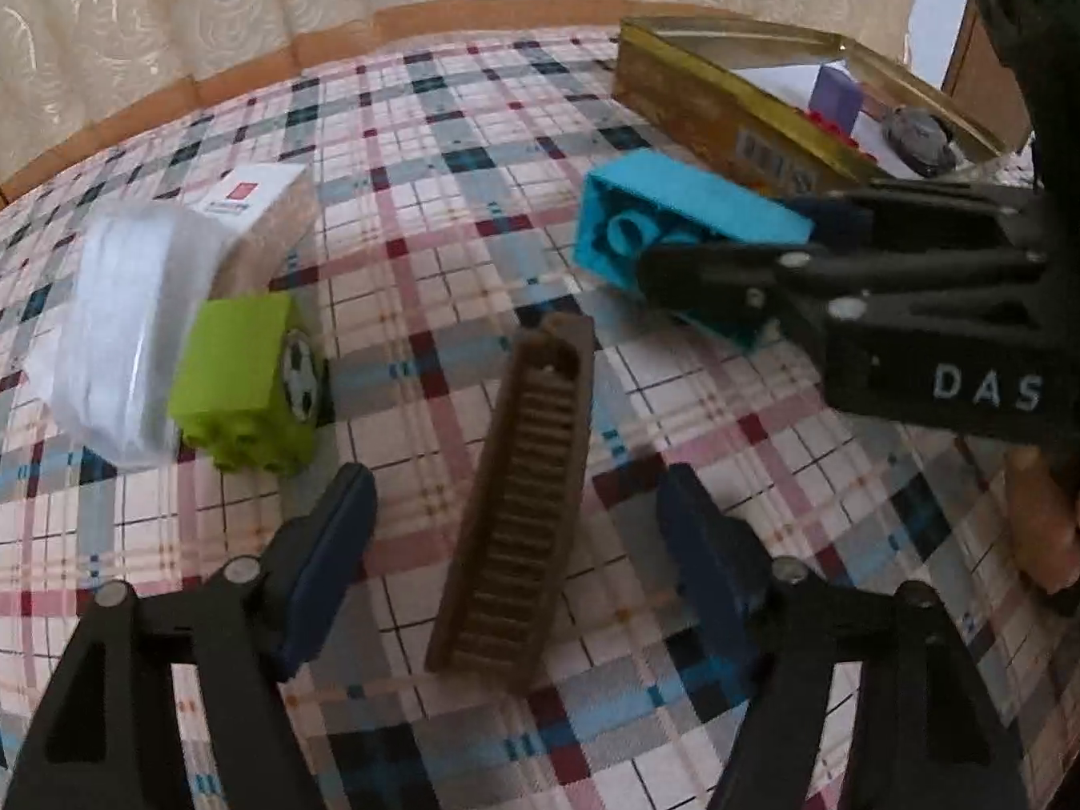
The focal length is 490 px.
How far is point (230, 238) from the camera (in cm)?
14.9
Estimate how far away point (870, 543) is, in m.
0.106
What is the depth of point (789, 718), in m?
0.042
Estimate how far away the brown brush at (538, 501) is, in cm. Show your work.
Physical span ≈ 2.5 cm
Opposite edges: (472, 484), (580, 513)
Span in the image = √((580 - 472)² + (513 - 484)²) = 112 px
Depth = focal length · physical span / span in the image = 490 · 2.5 / 112 = 10.9 cm
